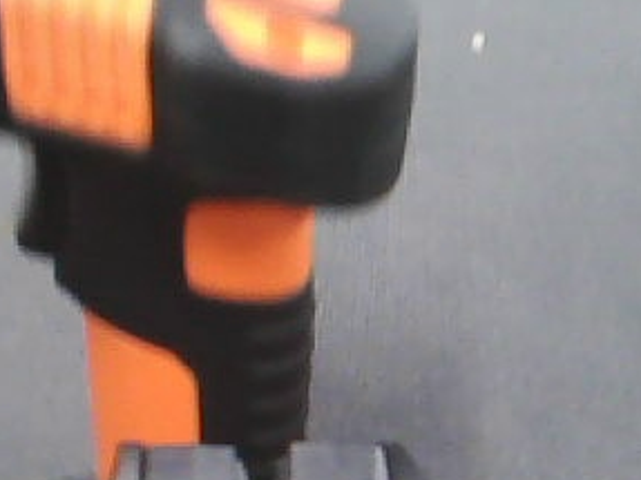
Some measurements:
For the surface at x=456, y=1 and the surface at x=362, y=119, which is farther from the camera? Answer in a sentence.
Answer:
That would be the surface at x=456, y=1.
depth of the surface at x=362, y=30
Use mm. Answer in a sentence.
Answer:
I'd say 163 mm.
Estimate the distance from the camera to the surface at x=68, y=365. Use mm. Tell me briefly.
Answer:
Approximately 324 mm.
How far is the surface at x=43, y=324 from where the picture was taken? Use mm. Answer in a sentence.
Answer:
I'd say 340 mm.
depth from camera for the surface at x=528, y=311
Use mm. Answer in a sentence.
Answer:
The surface at x=528, y=311 sits about 356 mm away.
Give an estimate of the distance between the surface at x=43, y=324 and the surface at x=68, y=365. Use mm. Answer in a sentence.
Answer:
My estimate is 22 mm.
How far does the surface at x=570, y=65 lie from the point of view of this shot? Use mm. Tell me briefly.
Answer:
Somewhere near 514 mm.
